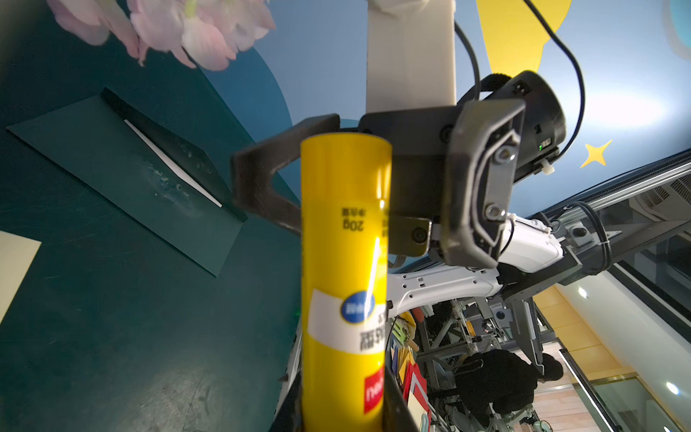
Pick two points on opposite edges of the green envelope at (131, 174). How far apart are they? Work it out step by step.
Physical size: about 10.9 cm
Edge pixels: (112, 202), (164, 128)
Size in pixels = sqrt((164 - 112)^2 + (202 - 128)^2) = 90 px
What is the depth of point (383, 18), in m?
0.117
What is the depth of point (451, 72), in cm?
11.6
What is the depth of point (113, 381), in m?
0.201
